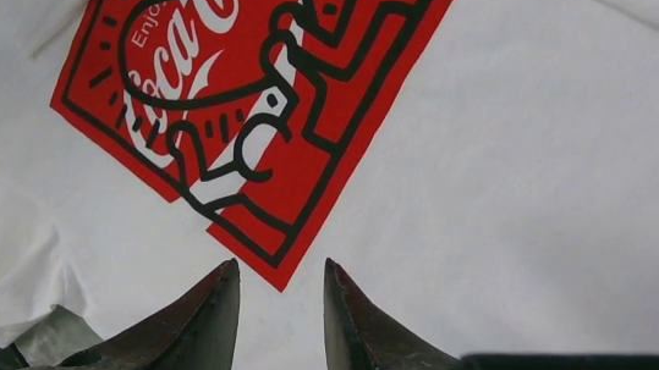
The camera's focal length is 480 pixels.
The side offset from the fingertips to the white sleeve at x=0, y=243 works out to twenty-five centimetres left.
Moving straight along its axis, the tool tip reaches the level of the white sleeve at x=0, y=243 after sixteen centimetres.
From the hand's current position, the white t-shirt at x=416, y=106 is to the right.
